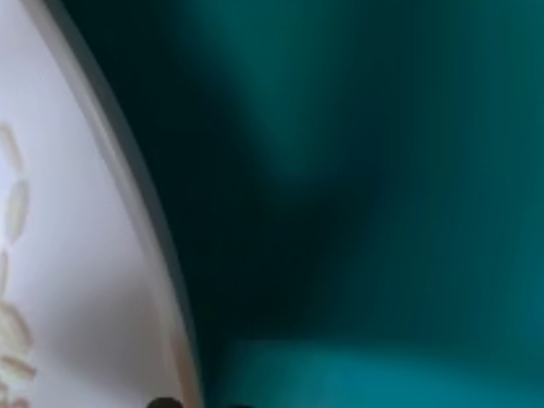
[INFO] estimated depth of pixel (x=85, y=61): 10.2 cm
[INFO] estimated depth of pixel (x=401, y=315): 11.1 cm
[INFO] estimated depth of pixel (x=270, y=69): 10.4 cm
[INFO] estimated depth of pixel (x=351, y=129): 10.5 cm
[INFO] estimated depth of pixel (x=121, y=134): 10.3 cm
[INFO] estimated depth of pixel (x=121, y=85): 10.8 cm
